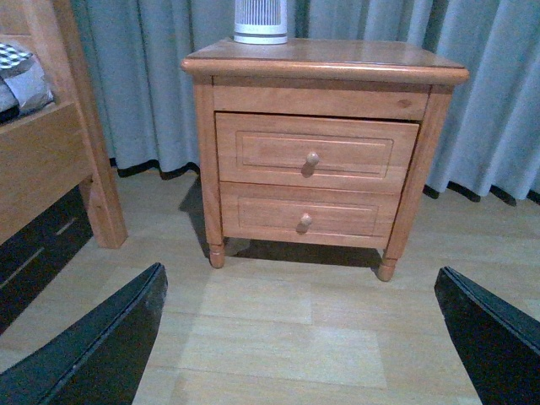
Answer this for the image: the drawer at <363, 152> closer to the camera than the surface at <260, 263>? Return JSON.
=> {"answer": true}
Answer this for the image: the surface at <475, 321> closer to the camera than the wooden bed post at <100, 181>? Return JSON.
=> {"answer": true}
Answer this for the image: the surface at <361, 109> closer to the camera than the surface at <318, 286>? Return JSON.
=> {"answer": true}
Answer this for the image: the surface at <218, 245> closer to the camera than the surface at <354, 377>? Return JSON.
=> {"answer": false}
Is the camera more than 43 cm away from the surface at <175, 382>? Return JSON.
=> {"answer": true}
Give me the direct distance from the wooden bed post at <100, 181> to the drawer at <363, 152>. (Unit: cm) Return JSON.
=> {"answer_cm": 57.1}
